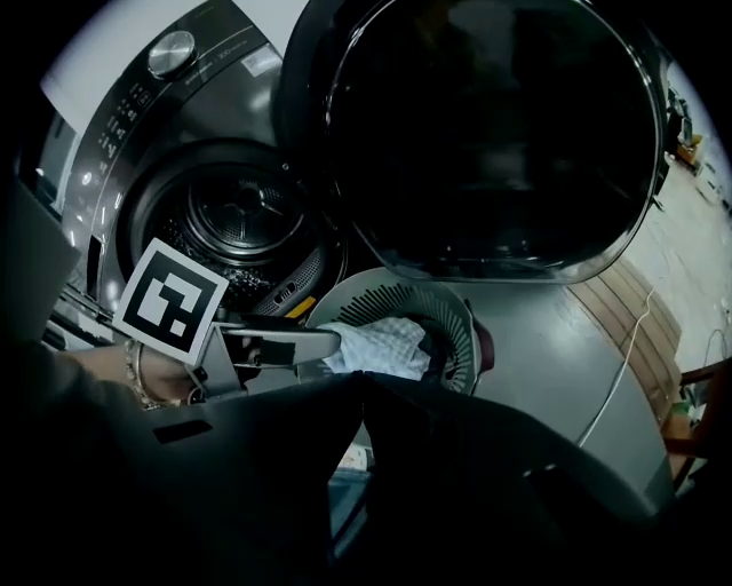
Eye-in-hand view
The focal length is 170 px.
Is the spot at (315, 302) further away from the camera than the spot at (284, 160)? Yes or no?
yes
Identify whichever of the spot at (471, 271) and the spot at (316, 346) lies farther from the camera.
the spot at (471, 271)
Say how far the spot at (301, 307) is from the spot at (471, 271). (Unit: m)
around 0.392m
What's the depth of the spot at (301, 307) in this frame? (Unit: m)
around 0.436m
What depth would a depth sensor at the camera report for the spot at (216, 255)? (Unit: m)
around 0.595m
